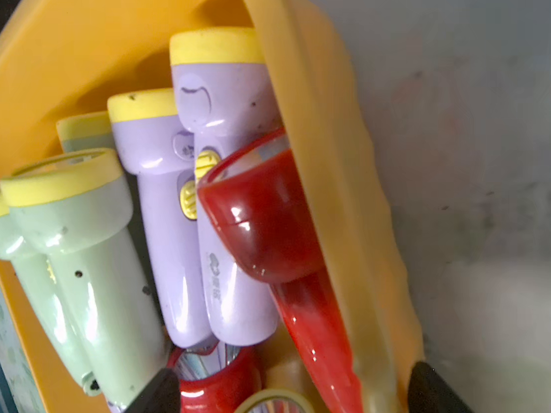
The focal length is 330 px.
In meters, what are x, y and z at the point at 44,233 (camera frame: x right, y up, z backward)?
(-0.098, -0.010, -0.144)

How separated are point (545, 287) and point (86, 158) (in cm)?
18.1

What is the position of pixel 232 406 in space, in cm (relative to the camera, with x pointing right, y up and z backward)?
(-1.8, -7.8, -14.5)

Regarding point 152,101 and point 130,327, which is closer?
point 152,101

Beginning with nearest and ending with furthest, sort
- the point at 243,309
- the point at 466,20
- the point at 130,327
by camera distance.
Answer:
the point at 466,20 → the point at 243,309 → the point at 130,327

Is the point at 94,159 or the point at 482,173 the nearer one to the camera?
the point at 482,173

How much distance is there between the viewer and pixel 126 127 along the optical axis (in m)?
0.140

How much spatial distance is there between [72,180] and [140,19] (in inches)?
2.63

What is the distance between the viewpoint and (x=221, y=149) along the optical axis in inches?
4.62

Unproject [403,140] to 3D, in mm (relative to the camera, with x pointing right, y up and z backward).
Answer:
(48, 23, -123)

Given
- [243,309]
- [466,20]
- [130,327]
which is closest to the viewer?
[466,20]

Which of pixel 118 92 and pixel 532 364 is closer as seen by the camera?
pixel 532 364

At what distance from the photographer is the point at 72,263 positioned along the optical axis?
0.151m

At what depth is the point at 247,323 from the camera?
0.439 ft

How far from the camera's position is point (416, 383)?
0.085 meters

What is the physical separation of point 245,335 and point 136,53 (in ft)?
0.406

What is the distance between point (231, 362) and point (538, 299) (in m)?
0.119

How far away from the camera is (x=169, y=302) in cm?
15.2

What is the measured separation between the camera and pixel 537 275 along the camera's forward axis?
4.35 inches

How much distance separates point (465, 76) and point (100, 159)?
0.146 meters

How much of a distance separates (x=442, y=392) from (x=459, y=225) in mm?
61

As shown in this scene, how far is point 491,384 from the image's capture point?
5.04 inches

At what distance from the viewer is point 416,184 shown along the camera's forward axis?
0.125 meters
